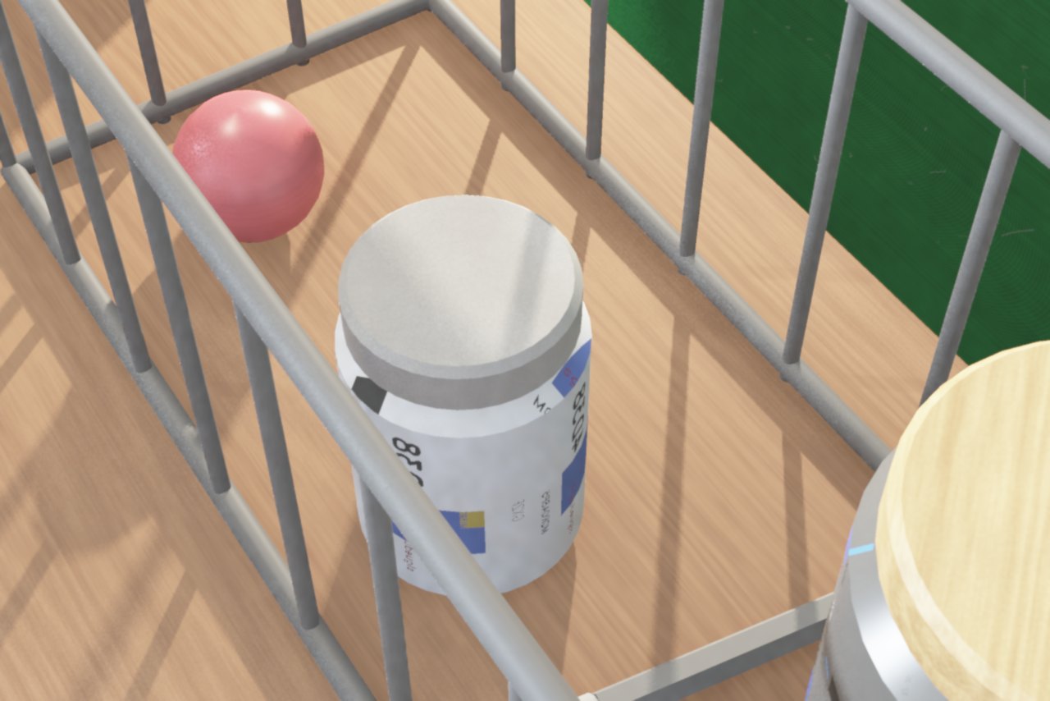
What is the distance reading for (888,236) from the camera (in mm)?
944

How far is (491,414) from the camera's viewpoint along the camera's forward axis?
1.213 feet

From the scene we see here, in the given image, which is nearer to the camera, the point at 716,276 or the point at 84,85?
the point at 84,85

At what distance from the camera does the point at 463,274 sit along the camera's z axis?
37.3cm

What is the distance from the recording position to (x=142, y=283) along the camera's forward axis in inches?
19.61

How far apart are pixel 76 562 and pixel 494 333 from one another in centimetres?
14.6

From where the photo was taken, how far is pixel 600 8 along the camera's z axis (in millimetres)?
473

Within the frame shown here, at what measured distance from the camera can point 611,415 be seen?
46.6cm

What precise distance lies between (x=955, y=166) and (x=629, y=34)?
0.303m

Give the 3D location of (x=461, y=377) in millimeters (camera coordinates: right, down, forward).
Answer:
(-14, 6, 357)

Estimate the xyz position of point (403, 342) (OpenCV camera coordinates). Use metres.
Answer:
(-0.026, -0.002, 0.361)

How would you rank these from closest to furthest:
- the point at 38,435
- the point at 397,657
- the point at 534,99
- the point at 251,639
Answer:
the point at 397,657, the point at 251,639, the point at 38,435, the point at 534,99

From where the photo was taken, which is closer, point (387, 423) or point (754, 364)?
point (387, 423)

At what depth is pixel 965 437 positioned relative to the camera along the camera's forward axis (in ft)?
0.903

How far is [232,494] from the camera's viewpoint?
17.31 inches

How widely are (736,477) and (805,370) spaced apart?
3.8cm

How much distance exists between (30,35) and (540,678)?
389mm
